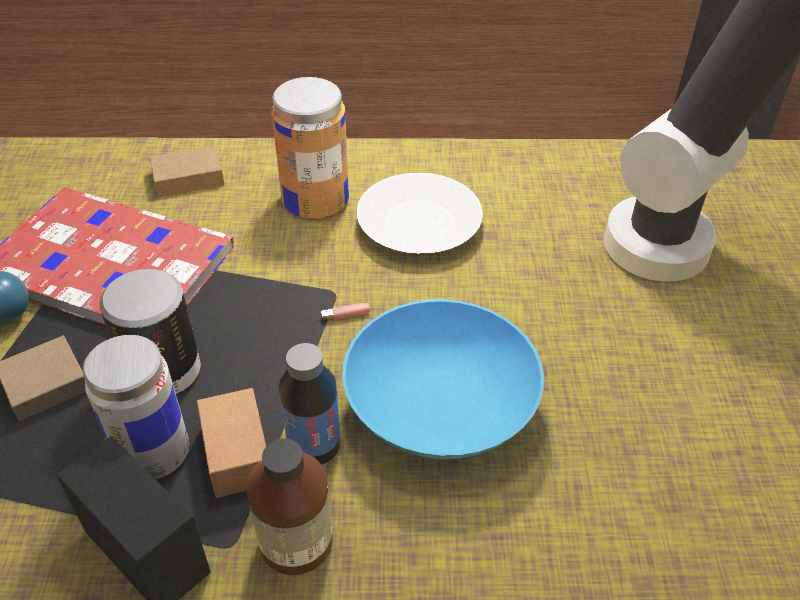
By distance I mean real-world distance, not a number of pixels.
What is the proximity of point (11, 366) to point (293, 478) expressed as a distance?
0.36 metres

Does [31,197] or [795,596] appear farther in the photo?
[31,197]

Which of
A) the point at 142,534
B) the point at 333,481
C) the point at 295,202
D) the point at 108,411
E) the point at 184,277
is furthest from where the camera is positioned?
the point at 295,202

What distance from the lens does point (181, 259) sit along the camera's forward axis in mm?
934

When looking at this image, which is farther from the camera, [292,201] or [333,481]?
[292,201]

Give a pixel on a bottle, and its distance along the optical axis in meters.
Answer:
(290,508), 0.631 meters

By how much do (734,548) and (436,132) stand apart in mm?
1875

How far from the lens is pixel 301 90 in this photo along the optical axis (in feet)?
3.08

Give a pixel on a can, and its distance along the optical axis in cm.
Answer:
[154, 319], 74.7 cm

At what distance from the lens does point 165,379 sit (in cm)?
69.7

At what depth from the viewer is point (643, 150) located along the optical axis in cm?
86.0

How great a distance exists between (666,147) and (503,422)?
1.042ft

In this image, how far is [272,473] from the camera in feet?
2.03

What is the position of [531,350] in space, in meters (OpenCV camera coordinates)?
(0.125, 0.048, 0.806)

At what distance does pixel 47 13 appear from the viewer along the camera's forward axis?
9.637 ft

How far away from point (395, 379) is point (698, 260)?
0.36 metres

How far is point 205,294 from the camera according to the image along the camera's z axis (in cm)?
92.1

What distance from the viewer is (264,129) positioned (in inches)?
96.53

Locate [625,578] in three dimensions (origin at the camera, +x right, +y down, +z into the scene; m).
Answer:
(0.185, 0.229, 0.695)
